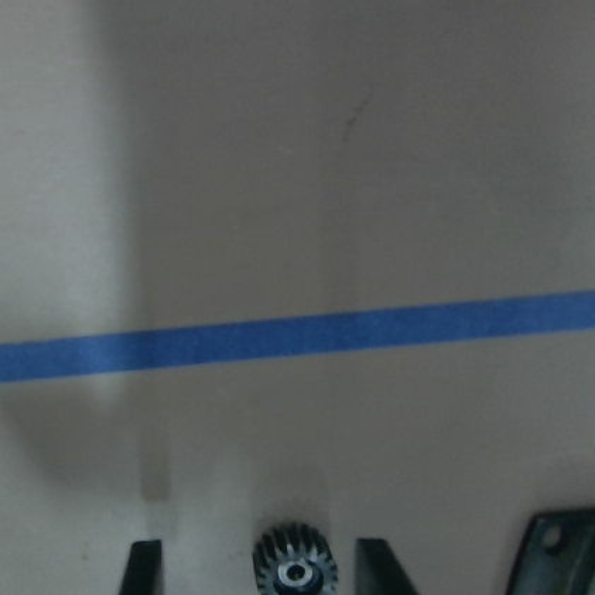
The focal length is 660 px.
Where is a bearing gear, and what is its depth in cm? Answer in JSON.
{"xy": [296, 571], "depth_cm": 17.5}
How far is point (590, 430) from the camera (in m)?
0.175
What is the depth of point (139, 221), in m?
0.155
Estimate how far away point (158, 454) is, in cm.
17.0
